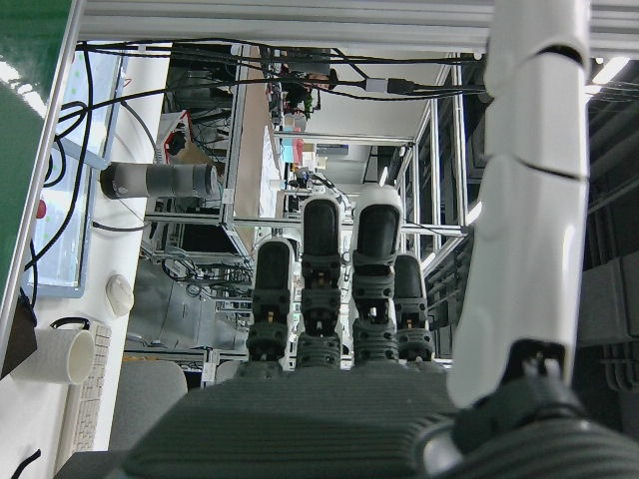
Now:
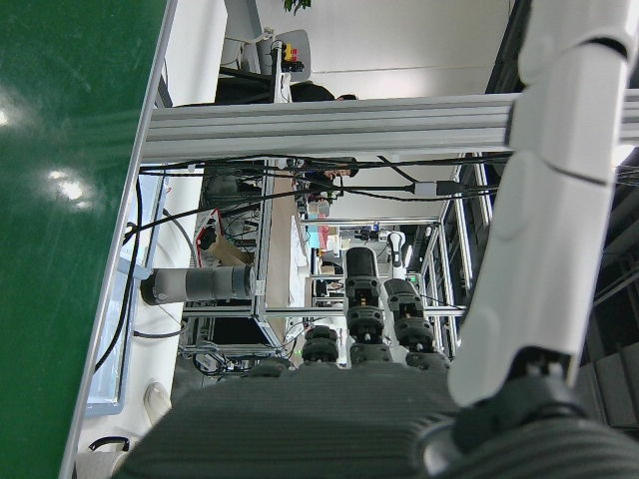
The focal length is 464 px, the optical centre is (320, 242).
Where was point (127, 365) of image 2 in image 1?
[87, 254]
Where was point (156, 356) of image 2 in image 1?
[117, 249]
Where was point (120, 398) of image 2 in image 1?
[80, 284]
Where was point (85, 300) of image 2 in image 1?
[20, 154]
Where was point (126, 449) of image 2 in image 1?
[86, 329]
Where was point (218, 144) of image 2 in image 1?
[168, 23]
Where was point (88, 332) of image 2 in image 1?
[24, 185]
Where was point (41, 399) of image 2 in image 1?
out of view
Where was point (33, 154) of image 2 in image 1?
out of view
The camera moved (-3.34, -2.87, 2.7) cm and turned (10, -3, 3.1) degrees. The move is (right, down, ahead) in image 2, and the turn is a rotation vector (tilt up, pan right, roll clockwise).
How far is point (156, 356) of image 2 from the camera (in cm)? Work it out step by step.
In image 1: (117, 249)
Lens distortion: small
Without the rotation = (117, 249) rotated by (-10, 3, -3.1) degrees = (145, 340)
Parallax in y = 340 - 356 = -16 px
Pixels from centre = 340 - 242 = 98 px
Depth = (focal length * move down - pixels from centre * move ahead) / parallax = (464 * (-2.87) - 98 * 2.7) / (-16) = (-1331.68 - 264.6) / (-16) = -1596.28 / (-16) = 99.8 cm
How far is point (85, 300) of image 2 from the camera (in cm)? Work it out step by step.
In image 1: (20, 154)
Lens distortion: small
Without the rotation = (20, 154) rotated by (-10, 3, -3.1) degrees = (55, 252)
Parallax in y = 252 - 300 = -48 px
Pixels from centre = 252 - 242 = 10 px
Depth = (focal length * move down - pixels from centre * move ahead) / parallax = (464 * (-2.87) - 10 * 2.7) / (-48) = (-1331.68 - 27) / (-48) = -1358.68 / (-48) = 28.3 cm
